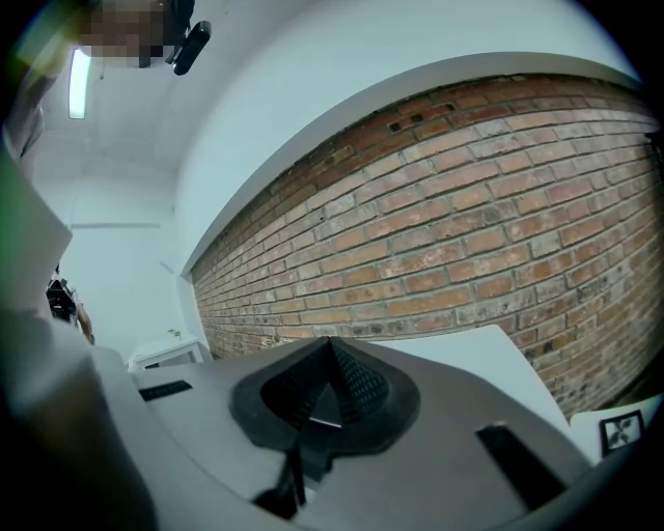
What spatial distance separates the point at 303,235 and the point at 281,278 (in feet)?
0.70

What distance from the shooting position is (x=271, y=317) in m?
0.71

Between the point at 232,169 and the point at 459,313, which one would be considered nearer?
the point at 459,313

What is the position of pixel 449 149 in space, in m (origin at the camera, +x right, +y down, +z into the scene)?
(0.315, -0.305, 0.309)

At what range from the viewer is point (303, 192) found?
559mm

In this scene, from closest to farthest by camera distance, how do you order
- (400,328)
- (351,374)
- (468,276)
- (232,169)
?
(351,374)
(468,276)
(400,328)
(232,169)

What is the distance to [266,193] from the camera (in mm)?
672

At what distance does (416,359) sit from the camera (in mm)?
72

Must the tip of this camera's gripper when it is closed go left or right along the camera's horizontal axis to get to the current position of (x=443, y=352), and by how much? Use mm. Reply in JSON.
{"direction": "right", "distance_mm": 264}

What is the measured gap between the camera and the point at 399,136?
0.37 meters

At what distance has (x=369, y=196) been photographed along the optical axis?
43.7 centimetres

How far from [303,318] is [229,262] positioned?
0.66 m

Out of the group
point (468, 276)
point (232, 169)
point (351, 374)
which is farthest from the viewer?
point (232, 169)

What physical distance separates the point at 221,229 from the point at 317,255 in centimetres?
72.8

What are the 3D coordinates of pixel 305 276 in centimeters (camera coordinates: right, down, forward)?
(-10.2, 5.1, 57.8)

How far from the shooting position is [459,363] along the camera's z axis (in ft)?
0.76

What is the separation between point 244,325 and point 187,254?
0.91 m

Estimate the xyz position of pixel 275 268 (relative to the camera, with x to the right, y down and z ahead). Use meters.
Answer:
(-0.253, 0.024, 0.665)

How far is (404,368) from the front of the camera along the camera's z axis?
2.56 inches

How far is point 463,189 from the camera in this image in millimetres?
308

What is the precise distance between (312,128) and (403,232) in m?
0.41

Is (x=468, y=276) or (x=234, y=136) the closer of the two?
(x=468, y=276)

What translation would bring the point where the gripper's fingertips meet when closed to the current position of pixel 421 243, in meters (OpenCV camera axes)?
(0.238, -0.104, 0.268)

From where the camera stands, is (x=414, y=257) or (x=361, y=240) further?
(x=361, y=240)

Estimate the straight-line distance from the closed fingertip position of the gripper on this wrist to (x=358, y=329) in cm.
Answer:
41.7

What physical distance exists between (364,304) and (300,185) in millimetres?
494

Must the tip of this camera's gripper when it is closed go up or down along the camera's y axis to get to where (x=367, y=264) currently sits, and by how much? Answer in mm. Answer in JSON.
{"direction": "up", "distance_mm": 46}
